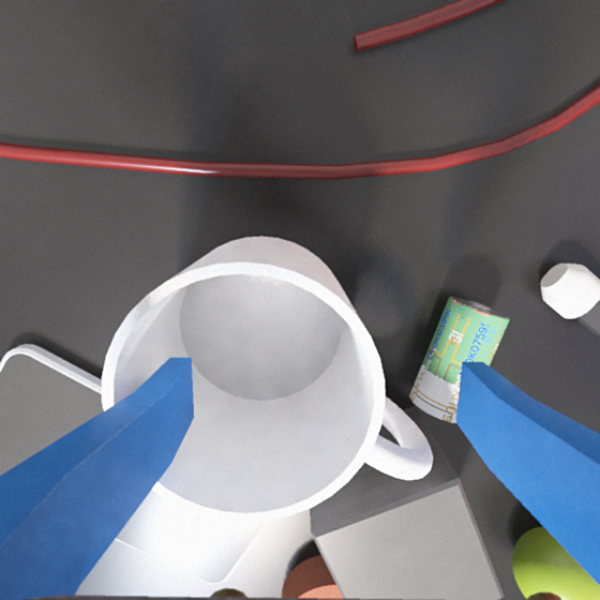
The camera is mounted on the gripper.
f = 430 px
Question: The ball near (550, 568) or the cube near (404, 534): which one is farther away from the camera?
A: the cube
B: the ball
Answer: B: the ball

Question: What's the camera's distance to the battery near (452, 347)?
A: 26.0 cm
B: 17.9 cm
Answer: B: 17.9 cm

Question: Camera distance of the mug near (265, 383)?
A: 20.1 cm
B: 31.5 cm
Answer: A: 20.1 cm

Question: dist the ball near (550, 568) to the plug near (573, 294)?
A: 8.3 cm
B: 12.8 cm
Answer: B: 12.8 cm

Question: I'd like to know the distance between the battery near (452, 347) and the cube near (404, 534).
A: 12.1 cm
B: 7.5 cm
Answer: B: 7.5 cm

